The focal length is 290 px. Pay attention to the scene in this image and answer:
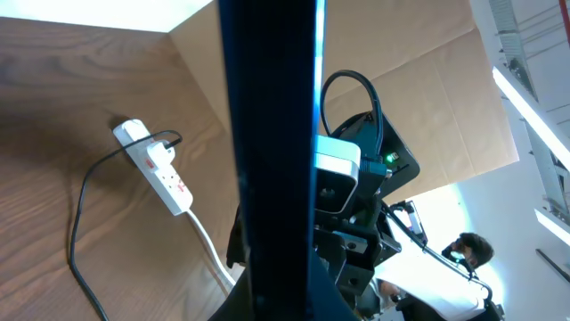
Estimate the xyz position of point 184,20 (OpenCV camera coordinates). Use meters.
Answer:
(-0.308, -0.424, 0.866)

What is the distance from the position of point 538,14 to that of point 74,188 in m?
3.780

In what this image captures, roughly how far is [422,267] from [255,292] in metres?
0.314

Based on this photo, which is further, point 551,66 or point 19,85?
point 551,66

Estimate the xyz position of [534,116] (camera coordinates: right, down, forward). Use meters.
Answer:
(2.622, -0.472, 3.028)

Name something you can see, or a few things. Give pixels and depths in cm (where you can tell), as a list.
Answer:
- thick white cord (209, 245)
- socket (160, 169): 56.1 cm
- cardboard wall (427, 98): 80.0 cm

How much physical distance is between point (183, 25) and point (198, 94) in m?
0.210

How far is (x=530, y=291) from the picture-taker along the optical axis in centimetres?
382.6

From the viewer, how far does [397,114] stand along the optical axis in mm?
831

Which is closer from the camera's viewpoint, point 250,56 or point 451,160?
point 250,56

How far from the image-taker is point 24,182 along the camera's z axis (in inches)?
14.42

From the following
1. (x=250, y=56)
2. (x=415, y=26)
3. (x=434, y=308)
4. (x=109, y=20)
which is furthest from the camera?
(x=415, y=26)

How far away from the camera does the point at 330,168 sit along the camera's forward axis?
0.147 m

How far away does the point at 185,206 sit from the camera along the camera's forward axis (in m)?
0.589

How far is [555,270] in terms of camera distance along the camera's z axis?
369.6cm

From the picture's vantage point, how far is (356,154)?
154 millimetres

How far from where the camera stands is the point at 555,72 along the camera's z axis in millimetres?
2840

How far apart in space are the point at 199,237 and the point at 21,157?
13.57 inches
